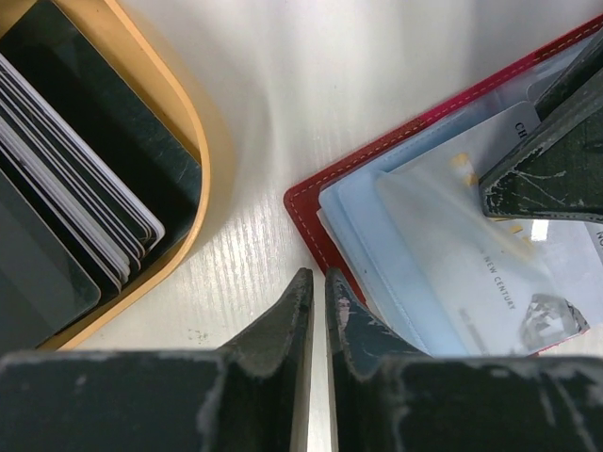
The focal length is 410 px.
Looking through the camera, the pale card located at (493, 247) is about 13cm away.
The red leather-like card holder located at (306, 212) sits 15cm from the camera.
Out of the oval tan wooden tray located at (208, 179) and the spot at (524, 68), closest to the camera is the oval tan wooden tray located at (208, 179).
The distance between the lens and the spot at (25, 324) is 12cm.
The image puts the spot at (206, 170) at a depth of 11cm.
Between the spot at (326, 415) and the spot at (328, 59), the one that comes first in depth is the spot at (328, 59).
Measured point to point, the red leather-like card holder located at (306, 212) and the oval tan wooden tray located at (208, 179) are 5cm apart.
